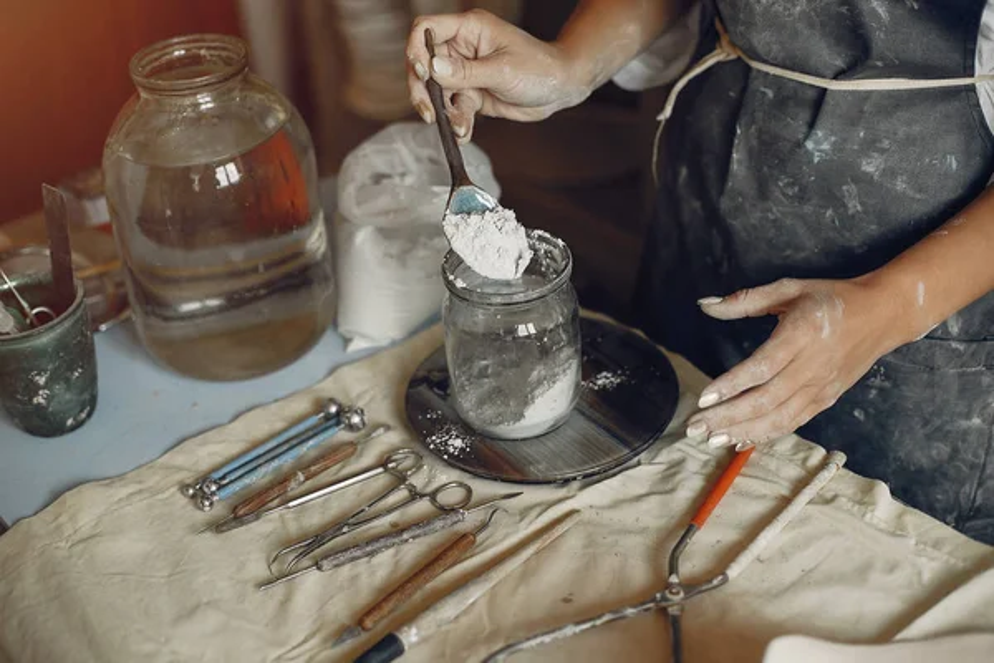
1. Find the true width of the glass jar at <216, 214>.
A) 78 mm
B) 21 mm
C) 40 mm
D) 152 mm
D
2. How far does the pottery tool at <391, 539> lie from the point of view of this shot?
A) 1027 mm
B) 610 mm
A
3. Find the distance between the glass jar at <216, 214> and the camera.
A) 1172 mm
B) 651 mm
A
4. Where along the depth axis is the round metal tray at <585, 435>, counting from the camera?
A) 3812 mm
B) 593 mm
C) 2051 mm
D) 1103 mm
D
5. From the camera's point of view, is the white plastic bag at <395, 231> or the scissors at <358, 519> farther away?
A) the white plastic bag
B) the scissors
A
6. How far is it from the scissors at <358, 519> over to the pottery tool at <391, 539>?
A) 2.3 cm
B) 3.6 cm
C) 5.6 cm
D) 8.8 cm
B
